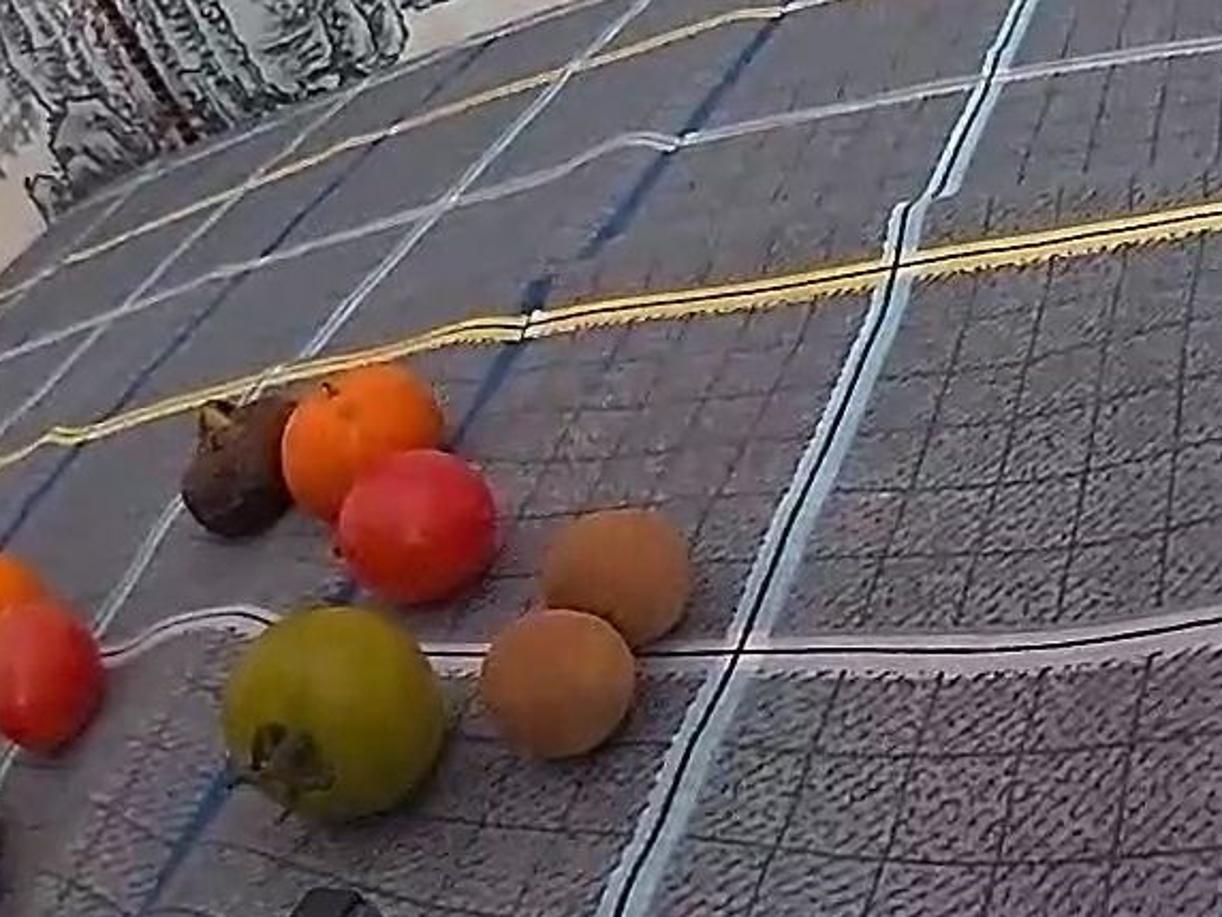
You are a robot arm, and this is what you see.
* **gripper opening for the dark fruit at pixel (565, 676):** 1.0 in
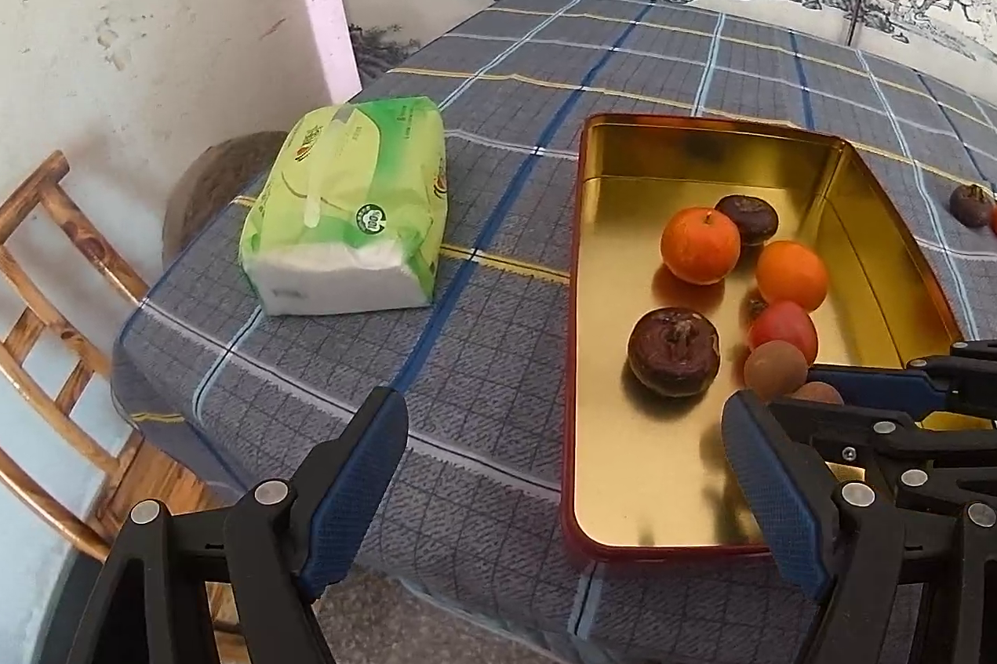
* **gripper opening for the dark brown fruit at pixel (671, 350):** 1.5 in
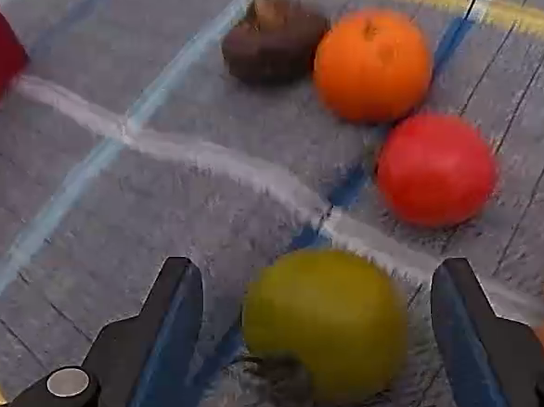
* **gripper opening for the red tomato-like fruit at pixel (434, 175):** 1.3 in
